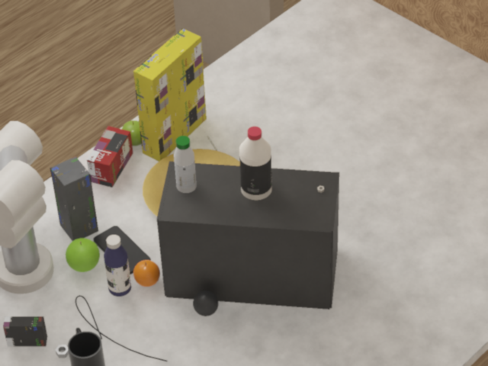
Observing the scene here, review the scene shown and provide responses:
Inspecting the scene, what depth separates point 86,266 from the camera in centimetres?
335.9

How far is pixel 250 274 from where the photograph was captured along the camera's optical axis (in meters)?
3.247

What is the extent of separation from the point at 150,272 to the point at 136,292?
6.2 cm

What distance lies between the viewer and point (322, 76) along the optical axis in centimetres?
384.1

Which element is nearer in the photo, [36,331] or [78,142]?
[36,331]

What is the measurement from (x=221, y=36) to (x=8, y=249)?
1.892 metres

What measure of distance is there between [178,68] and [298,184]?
492mm

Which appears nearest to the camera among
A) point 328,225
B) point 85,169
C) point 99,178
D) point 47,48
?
point 328,225

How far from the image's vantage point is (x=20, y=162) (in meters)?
3.211

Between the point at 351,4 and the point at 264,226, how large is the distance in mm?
1098

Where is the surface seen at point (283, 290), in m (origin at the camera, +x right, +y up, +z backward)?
(0.086, -0.235, -3.272)

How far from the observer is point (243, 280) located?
3.266 metres

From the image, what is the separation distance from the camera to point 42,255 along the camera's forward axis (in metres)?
3.390

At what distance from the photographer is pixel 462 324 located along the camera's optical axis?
326.0cm

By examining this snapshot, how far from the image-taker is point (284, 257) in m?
3.194

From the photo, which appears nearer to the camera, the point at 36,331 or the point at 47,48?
the point at 36,331

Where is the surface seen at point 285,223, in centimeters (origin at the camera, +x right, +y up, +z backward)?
(8.8, -8.6, -314.0)

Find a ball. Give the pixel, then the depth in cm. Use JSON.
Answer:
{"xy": [205, 303], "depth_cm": 325.9}
